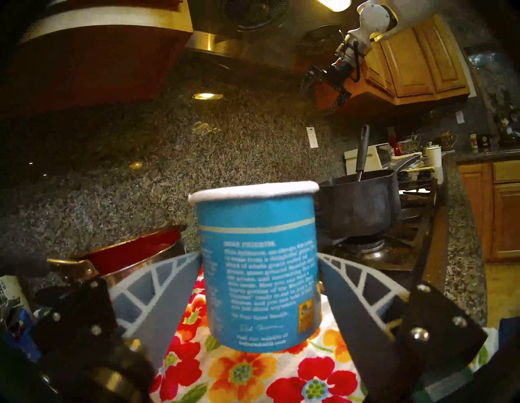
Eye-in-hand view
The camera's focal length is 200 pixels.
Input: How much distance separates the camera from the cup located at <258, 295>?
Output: Approximately 3.5 inches.
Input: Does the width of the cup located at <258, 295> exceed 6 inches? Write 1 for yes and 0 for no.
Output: 0
